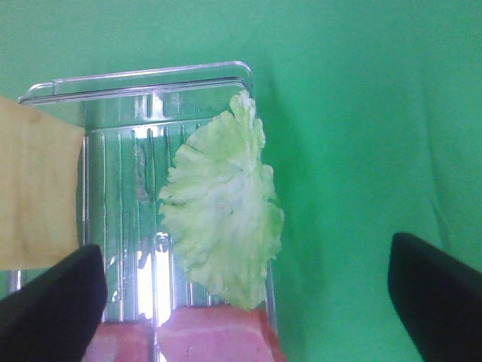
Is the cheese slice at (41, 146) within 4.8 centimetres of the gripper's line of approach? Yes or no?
No.

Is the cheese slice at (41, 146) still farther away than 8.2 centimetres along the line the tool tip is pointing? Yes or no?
Yes.

